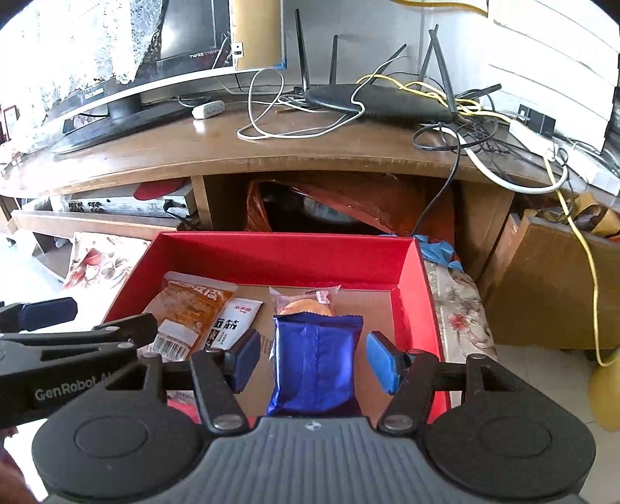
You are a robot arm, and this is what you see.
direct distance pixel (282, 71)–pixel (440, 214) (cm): 49
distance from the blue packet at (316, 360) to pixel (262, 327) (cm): 8
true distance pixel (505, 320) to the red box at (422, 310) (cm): 23
